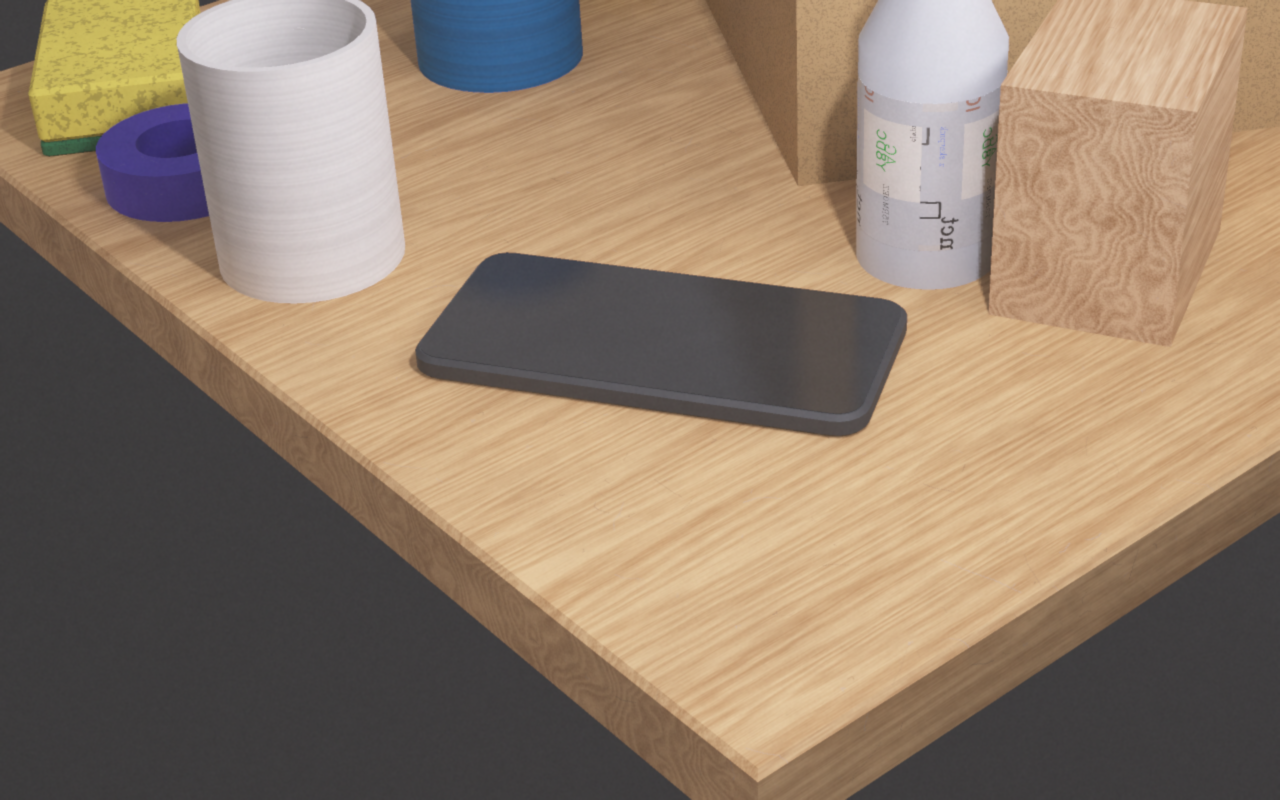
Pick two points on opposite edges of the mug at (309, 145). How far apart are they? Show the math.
Physical size ≈ 6.5 cm
Opposite edges: (199, 160), (390, 135)
Size in the image = sqrt((390 - 199)^2 + (160 - 135)^2) = 193 px
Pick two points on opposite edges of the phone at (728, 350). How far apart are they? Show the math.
Physical size ≈ 15.1 cm
Opposite edges: (439, 315), (890, 371)
Size in the image = sqrt((890 - 439)^2 + (371 - 315)^2) = 454 px
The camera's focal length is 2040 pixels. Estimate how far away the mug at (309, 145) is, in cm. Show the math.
Distance = focal length * physical size / size in the image = 2040 * 6.5 / 193 = 68.7 cm
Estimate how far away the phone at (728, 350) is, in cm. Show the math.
Distance = focal length * physical size / size in the image = 2040 * 15.1 / 454 = 67.9 cm
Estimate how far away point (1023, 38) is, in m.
0.74
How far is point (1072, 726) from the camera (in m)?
1.74
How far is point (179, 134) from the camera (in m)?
0.79
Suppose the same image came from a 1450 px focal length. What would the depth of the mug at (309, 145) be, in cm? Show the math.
Distance = focal length * physical size / size in the image = 1450 * 6.5 / 193 = 48.8 cm
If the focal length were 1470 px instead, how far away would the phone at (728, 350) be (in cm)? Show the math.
Distance = focal length * physical size / size in the image = 1470 * 15.1 / 454 = 48.9 cm
